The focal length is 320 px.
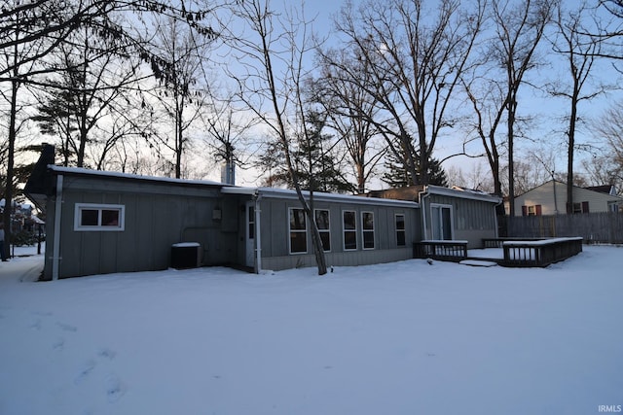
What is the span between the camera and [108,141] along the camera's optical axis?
51.9 ft

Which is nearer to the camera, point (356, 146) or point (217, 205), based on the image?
point (217, 205)

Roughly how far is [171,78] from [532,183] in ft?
149

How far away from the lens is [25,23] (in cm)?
429

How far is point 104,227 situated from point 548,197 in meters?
31.2

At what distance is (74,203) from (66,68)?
3.62 metres

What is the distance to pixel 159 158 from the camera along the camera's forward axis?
5.70 meters

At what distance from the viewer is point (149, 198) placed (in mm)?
8297

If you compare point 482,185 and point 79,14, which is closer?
point 79,14

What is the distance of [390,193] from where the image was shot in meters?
13.8

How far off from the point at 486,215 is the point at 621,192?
30282 mm

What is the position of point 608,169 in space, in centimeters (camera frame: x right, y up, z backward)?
(3139, 401, -3341)

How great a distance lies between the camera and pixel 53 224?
7016mm

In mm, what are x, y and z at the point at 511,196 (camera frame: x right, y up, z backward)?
(13017, 697, -20594)

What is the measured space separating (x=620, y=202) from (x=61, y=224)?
34.3 m

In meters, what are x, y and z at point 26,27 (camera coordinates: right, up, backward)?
(-4.02, 2.54, -4.47)

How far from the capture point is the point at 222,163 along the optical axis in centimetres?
1204

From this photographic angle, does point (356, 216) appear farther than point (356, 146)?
No

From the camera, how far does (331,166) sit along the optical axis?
21.4m

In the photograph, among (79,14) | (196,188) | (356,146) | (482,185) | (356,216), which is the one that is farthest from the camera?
(482,185)

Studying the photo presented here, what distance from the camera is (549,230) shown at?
60.4 ft

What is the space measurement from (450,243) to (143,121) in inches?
406

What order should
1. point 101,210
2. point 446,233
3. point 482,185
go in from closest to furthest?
1. point 101,210
2. point 446,233
3. point 482,185
